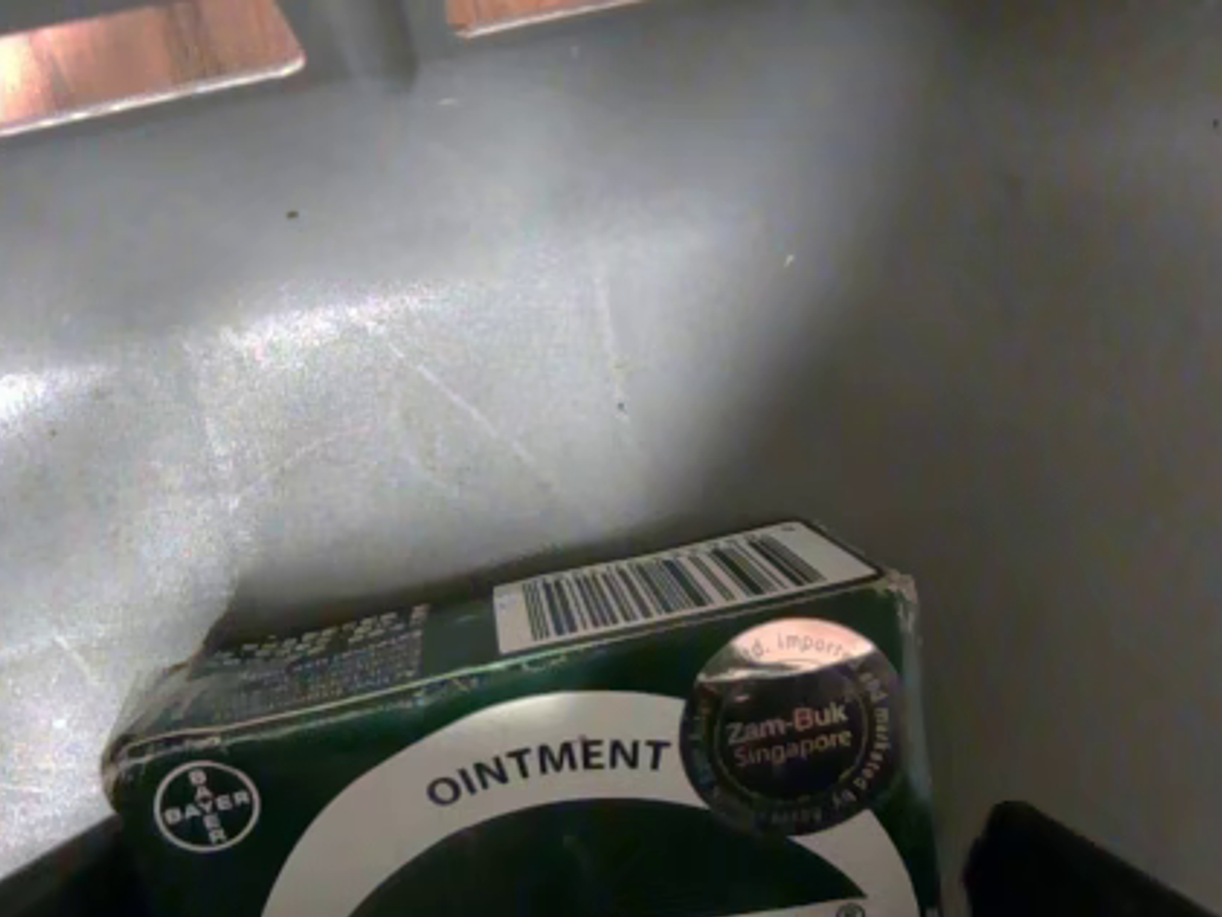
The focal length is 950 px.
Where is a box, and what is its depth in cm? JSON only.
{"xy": [526, 813], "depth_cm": 7.7}
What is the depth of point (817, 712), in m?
0.077
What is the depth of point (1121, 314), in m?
0.098
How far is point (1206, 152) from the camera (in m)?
0.095
